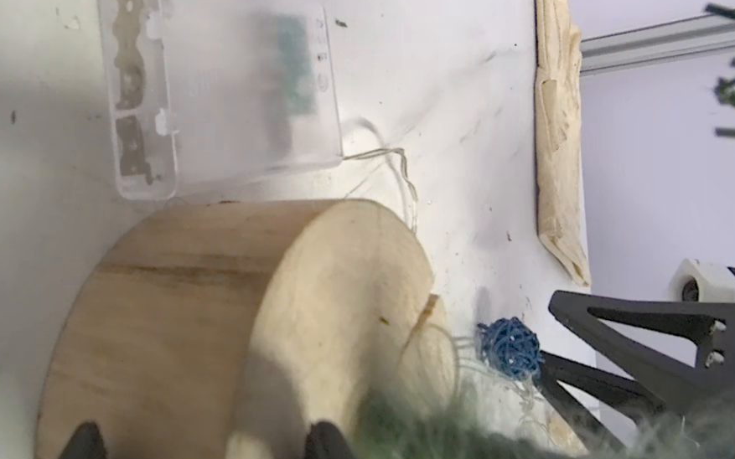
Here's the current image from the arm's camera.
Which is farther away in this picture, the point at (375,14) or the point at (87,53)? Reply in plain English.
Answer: It would be the point at (375,14).
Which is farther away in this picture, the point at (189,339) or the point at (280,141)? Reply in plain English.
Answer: It would be the point at (280,141).
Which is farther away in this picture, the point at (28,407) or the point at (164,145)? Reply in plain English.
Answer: It would be the point at (164,145).
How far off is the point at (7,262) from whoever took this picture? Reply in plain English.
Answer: That's 9.7 cm.
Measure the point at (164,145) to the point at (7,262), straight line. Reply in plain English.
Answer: They're about 4.9 cm apart.
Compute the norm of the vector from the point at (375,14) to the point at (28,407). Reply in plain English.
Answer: They're about 19.9 cm apart.
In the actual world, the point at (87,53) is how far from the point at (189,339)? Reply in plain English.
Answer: 6.5 cm
